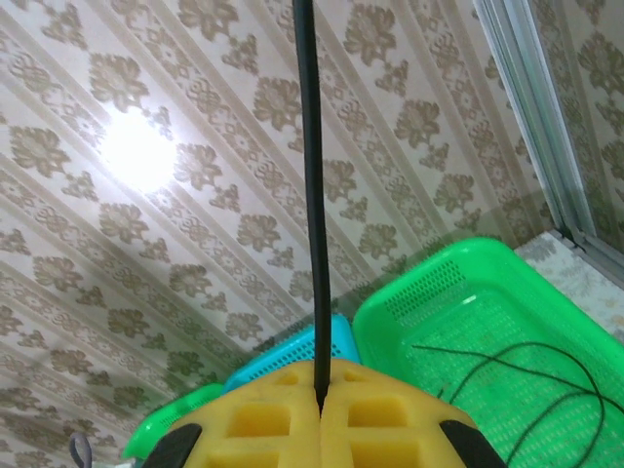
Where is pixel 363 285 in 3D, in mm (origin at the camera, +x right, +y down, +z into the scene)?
(85, 90, 669)

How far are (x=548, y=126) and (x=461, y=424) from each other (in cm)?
58.5

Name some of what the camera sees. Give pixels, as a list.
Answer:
- black cable (313, 194)

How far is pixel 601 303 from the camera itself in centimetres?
50.9

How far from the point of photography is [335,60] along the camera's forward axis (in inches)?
18.73

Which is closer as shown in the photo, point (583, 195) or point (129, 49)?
point (129, 49)

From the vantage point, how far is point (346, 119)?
51.6 centimetres

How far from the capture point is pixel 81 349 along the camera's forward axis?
65.7cm

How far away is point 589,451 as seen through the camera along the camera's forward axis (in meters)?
0.41

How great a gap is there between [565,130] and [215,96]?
0.47 m

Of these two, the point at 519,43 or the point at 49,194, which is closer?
the point at 519,43

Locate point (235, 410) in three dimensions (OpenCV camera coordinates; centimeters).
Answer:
(-1.4, 3.2, 6.9)

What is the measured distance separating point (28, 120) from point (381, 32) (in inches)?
17.60

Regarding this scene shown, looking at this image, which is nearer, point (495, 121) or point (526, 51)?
point (526, 51)

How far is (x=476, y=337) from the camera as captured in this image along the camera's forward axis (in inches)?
22.61

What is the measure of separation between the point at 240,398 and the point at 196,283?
1.896 ft

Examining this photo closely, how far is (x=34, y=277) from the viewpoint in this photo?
0.57m

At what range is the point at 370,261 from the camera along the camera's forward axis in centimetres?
64.4
